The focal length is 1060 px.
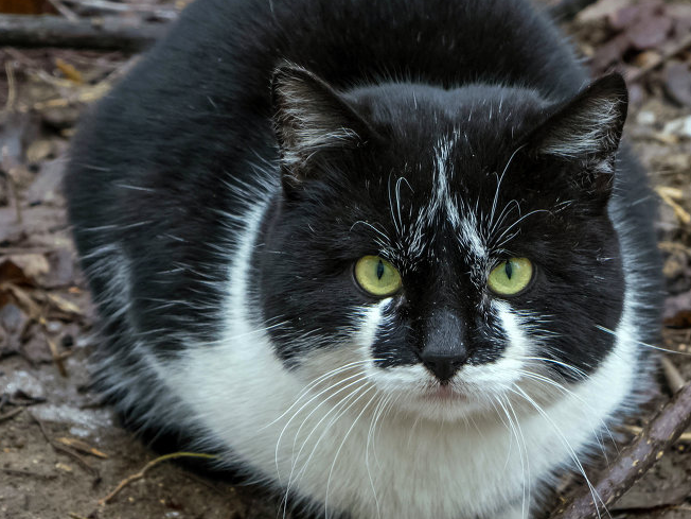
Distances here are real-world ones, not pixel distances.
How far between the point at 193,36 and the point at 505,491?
1402 millimetres

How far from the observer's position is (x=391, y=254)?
6.52 feet

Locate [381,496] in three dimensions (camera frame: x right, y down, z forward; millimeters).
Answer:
(82, 536, 2410)

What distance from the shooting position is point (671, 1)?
4.25m

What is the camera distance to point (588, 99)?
190 cm

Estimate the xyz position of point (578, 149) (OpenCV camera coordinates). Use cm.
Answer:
(45, -21, 200)

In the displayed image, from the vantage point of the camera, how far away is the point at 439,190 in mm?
1988

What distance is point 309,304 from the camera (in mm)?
2083

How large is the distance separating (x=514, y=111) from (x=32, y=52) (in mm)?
3071

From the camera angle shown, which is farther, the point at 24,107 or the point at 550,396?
the point at 24,107

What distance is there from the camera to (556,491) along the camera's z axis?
8.98 feet

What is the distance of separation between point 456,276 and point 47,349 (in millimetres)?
1720

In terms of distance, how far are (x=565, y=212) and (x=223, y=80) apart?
103cm

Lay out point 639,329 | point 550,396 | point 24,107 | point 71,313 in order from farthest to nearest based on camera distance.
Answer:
point 24,107 > point 71,313 > point 639,329 > point 550,396

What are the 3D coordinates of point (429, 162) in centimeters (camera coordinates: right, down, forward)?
(16, -18, 202)

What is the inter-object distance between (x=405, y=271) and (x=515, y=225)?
232 mm

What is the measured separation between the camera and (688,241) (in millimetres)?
3388

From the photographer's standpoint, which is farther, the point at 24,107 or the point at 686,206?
the point at 24,107

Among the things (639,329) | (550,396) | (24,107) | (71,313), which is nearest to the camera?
(550,396)

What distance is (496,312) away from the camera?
195 cm

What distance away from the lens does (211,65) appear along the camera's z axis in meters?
2.72

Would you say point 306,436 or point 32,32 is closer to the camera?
point 306,436

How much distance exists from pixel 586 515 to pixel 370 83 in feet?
3.88
